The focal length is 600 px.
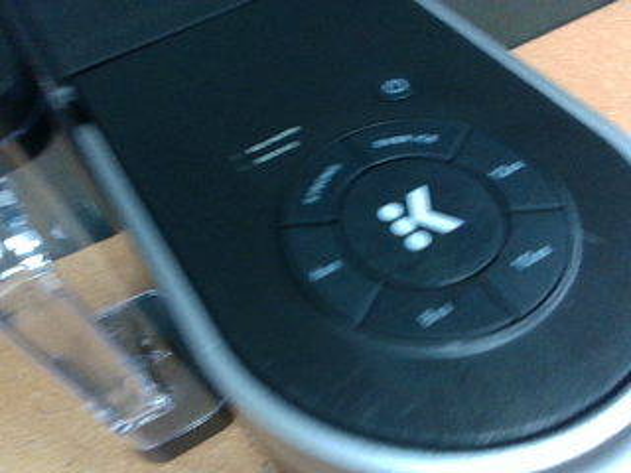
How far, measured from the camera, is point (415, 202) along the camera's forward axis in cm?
14.4

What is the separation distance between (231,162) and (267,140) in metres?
0.011

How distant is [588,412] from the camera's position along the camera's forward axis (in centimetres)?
11.4

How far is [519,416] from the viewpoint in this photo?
0.114 metres

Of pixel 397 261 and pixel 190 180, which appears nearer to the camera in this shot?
pixel 397 261

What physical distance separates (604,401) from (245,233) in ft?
0.276

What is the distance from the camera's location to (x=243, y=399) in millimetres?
122

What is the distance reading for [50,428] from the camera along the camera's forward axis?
1.453 feet

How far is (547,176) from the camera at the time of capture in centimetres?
14.5

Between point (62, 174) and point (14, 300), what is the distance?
4.9 centimetres

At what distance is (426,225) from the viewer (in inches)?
5.51

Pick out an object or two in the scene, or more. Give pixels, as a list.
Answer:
- clear water tank (70,296)

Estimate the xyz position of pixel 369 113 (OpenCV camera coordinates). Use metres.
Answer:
(0.012, -0.033, 0.164)

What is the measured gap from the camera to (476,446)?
112 mm

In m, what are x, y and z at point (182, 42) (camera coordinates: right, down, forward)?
(-0.045, -0.061, 0.192)

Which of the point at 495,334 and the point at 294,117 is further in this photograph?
the point at 294,117

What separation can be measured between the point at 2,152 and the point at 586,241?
0.178 metres

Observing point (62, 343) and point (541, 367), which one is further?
point (62, 343)
